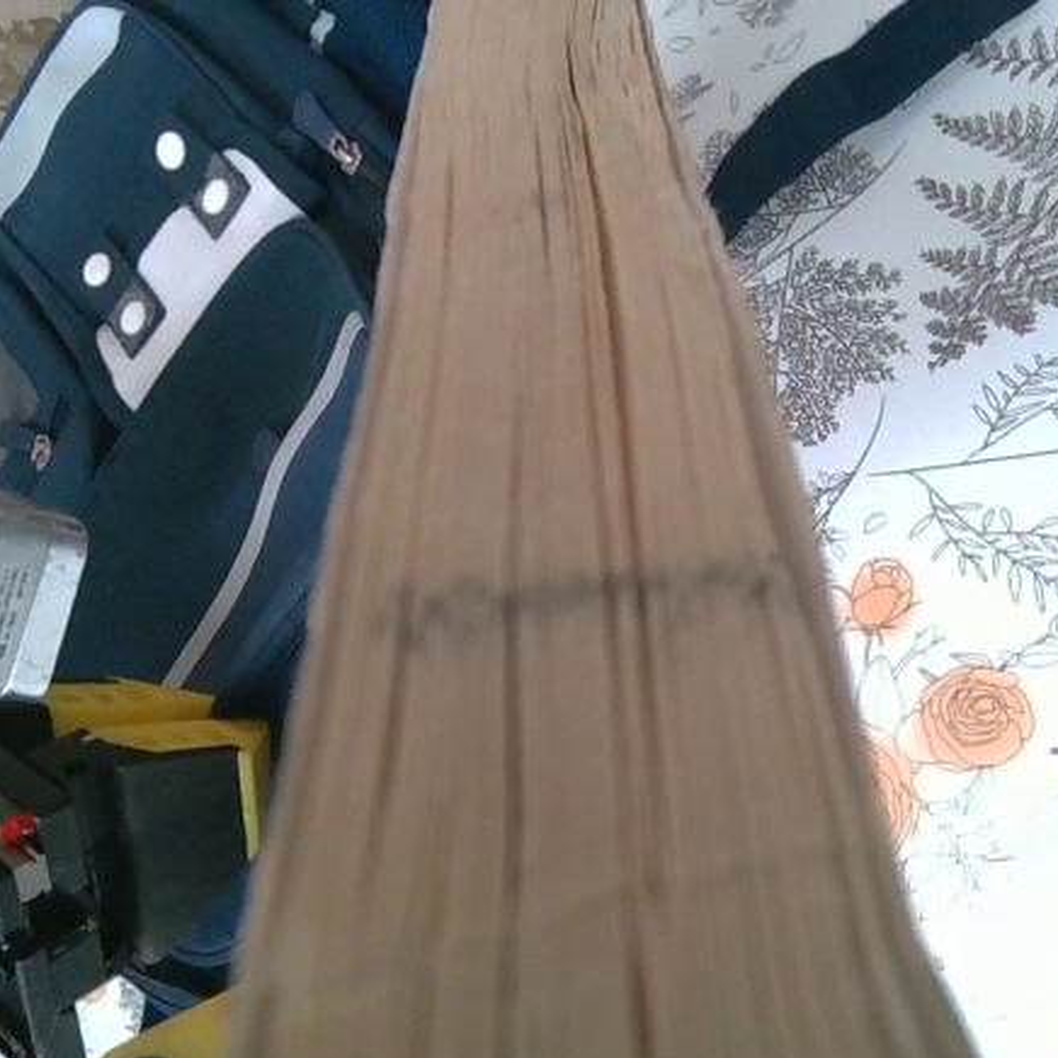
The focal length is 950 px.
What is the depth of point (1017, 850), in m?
0.235
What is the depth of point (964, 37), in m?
0.254
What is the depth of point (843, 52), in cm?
27.2
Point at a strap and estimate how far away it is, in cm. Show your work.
Location: (855, 86)
Endpoints: (833, 59), (879, 118)
Span in the image = sqrt((879 - 833)^2 + (118 - 59)^2) = 75 px
Physical span: about 2.2 cm
Distance from the camera = focal length * physical span / span in the image = 950 * 2.2 / 75 = 27.9 cm
